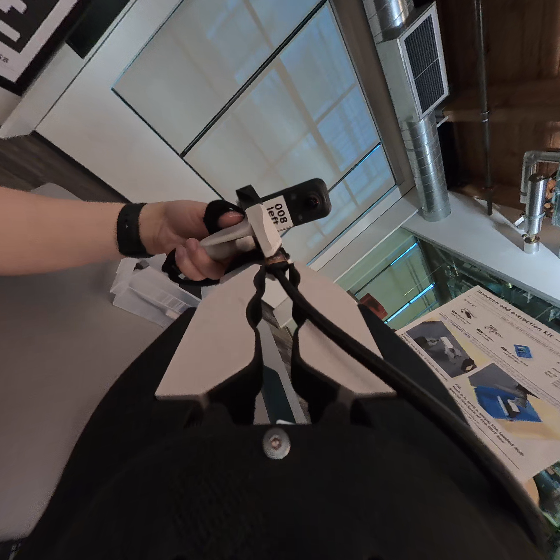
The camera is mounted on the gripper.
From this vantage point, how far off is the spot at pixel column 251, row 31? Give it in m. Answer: 2.17m.
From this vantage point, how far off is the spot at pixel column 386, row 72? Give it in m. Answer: 2.10m.
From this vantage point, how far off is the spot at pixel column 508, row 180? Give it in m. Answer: 2.88m.
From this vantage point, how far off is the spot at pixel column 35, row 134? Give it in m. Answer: 2.05m.
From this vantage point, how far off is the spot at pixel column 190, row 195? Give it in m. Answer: 2.66m.
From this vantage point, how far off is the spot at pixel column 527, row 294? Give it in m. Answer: 2.85m.
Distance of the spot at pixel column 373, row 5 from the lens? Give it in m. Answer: 1.79m.
